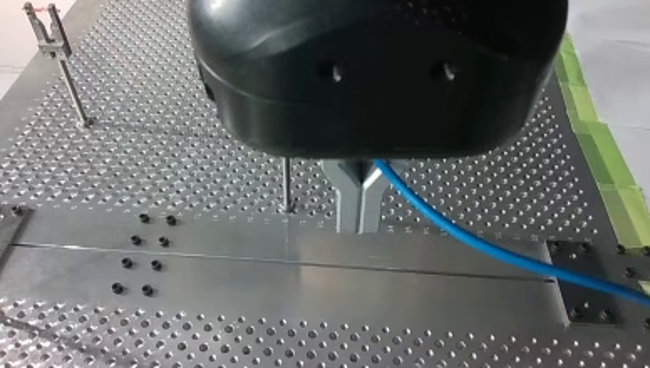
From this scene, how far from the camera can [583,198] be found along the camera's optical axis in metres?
0.62

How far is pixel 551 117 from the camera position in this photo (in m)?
0.71

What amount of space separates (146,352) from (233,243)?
0.14 meters

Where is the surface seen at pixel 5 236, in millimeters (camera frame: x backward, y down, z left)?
(-544, 57, 343)

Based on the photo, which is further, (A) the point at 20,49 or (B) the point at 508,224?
(A) the point at 20,49

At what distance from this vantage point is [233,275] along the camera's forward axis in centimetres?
52.8

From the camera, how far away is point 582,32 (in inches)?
34.30

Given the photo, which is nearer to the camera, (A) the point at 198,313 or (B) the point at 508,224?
(A) the point at 198,313

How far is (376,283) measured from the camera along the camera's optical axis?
1.733ft

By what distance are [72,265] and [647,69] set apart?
858 millimetres

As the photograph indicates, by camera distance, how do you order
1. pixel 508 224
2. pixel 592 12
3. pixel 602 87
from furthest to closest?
1. pixel 592 12
2. pixel 602 87
3. pixel 508 224

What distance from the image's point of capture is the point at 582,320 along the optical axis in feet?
1.65

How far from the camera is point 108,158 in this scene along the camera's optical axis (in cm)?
63.4

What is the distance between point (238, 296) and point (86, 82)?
0.42 meters

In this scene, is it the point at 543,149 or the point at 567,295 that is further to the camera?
the point at 543,149

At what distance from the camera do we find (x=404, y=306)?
51.1cm

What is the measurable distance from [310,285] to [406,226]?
0.435ft

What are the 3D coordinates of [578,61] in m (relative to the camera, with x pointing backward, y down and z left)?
(-0.815, -0.194, -0.400)

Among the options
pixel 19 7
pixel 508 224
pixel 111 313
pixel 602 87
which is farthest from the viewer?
pixel 19 7

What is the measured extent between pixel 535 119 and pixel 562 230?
19.2cm

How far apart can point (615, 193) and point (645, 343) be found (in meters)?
0.20

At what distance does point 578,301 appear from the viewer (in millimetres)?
516

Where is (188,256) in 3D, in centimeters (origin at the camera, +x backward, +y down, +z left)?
(-54.1, 7.8, 14.6)
